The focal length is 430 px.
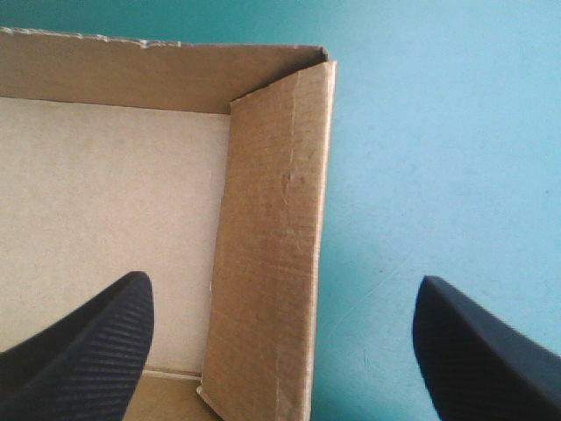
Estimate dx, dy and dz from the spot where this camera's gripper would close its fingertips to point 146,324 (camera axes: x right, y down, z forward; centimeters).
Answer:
(-3.7, 0.4, -0.6)

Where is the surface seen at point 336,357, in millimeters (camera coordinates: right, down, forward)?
(36, 107, 280)

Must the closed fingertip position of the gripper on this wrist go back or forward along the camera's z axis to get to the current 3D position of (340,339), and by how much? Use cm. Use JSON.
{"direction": "forward", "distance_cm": 15.8}

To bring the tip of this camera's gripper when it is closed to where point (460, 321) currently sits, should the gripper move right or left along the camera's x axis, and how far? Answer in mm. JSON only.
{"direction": "right", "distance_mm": 38}

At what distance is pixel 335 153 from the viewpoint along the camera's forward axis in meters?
0.289

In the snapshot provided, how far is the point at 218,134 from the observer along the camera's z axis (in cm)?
28.9

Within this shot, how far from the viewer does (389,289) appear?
28.0 centimetres

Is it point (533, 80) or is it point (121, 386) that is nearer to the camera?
point (121, 386)

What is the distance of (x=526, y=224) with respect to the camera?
0.275 metres

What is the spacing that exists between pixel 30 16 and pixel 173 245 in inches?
7.72

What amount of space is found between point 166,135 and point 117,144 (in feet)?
0.111

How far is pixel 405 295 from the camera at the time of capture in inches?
10.98

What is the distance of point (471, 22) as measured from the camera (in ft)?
0.934

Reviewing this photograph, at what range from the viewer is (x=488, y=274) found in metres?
0.275

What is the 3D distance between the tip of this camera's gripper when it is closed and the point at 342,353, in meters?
0.178

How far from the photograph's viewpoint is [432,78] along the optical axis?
28.5cm

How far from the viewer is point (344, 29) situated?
0.293m

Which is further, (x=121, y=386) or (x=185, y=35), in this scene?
(x=185, y=35)

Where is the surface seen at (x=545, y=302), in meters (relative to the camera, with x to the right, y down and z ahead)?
(0.165, 0.070, 0.271)

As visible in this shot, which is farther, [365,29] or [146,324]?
[365,29]

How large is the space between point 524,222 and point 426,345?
0.659 feet

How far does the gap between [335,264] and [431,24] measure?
170 mm

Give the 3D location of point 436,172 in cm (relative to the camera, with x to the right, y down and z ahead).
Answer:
(10.2, -1.2, 28.2)

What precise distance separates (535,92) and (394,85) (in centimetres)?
8.8
